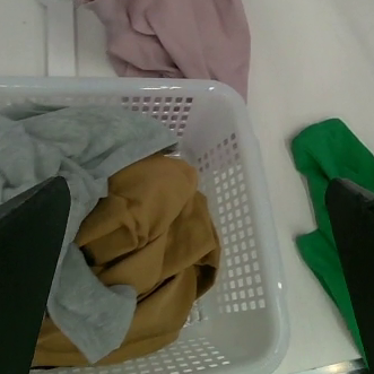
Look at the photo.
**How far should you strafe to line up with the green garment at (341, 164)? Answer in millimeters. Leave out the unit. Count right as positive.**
168

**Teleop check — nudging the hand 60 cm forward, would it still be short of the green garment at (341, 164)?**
No

